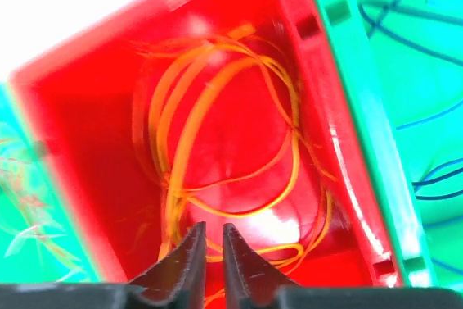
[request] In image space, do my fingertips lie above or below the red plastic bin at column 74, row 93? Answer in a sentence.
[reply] The fingertips appear below the red plastic bin at column 74, row 93 in the frame.
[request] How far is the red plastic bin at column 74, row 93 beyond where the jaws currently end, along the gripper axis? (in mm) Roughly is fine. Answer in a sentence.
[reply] Counting only the direction the gripper points, the red plastic bin at column 74, row 93 is ahead of the jaw tips by 43 mm.
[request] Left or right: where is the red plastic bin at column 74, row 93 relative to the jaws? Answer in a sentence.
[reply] Relative to the end effector, the red plastic bin at column 74, row 93 falls on the left.
